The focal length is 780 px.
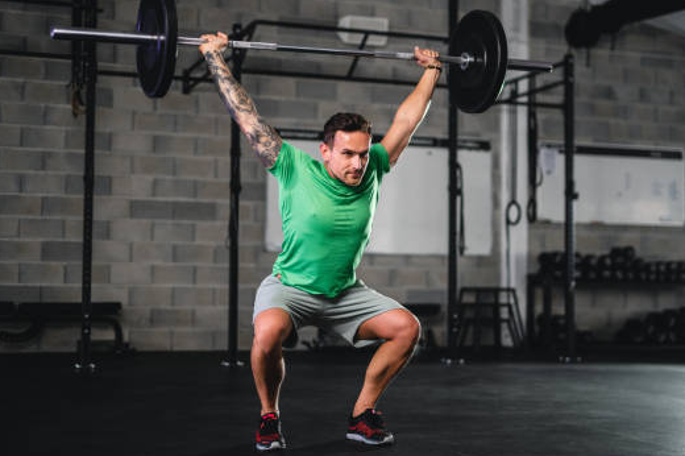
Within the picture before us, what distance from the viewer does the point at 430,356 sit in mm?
6098

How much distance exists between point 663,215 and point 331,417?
5.53 metres

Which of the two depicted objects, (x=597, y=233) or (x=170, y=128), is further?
(x=597, y=233)

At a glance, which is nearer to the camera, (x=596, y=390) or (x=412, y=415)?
(x=412, y=415)

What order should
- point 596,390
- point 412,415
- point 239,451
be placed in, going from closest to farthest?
point 239,451
point 412,415
point 596,390

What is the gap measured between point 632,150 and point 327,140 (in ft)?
19.1

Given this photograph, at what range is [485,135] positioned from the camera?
7.21 metres

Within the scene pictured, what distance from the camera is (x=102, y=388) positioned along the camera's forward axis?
4072 millimetres

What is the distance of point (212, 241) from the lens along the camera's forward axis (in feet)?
21.0

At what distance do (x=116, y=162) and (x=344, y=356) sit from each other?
2387 millimetres

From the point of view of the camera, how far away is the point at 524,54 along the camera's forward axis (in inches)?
290

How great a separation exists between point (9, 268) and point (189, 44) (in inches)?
154

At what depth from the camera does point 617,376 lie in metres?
5.04

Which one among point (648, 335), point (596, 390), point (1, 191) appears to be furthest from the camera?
point (648, 335)

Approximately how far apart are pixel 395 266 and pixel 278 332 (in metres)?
4.42

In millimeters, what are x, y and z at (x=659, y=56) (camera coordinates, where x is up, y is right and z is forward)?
(1736, 3198, 7848)

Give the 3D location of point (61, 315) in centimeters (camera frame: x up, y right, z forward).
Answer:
(-65, -210, 578)

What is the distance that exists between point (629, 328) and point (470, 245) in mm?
1694

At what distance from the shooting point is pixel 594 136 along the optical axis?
756 centimetres

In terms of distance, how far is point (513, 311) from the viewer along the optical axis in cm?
690

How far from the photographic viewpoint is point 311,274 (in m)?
2.61

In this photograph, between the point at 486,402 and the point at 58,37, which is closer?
the point at 58,37

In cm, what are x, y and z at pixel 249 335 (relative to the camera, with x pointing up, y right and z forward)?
(-89, -77, 642)
